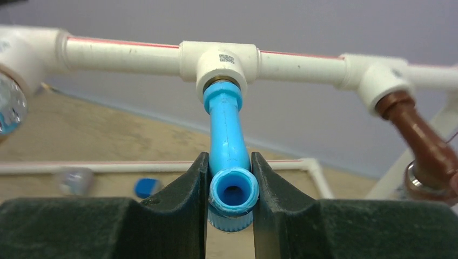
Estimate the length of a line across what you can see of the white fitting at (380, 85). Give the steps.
Physical size ≈ 3.8 cm
Endpoints: (360, 98), (401, 74)
Size in the image = √((401 − 360)² + (98 − 74)²) = 48 px
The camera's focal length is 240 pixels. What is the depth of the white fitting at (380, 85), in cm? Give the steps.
Depth = focal length × physical size ÷ size in the image = 240 × 3.8 ÷ 48 = 19.0 cm
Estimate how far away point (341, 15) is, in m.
0.449
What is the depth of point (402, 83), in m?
0.187
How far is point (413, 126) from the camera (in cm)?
17.3
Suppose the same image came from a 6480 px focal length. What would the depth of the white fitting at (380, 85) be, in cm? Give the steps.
Depth = focal length × physical size ÷ size in the image = 6480 × 3.8 ÷ 48 = 513.0 cm
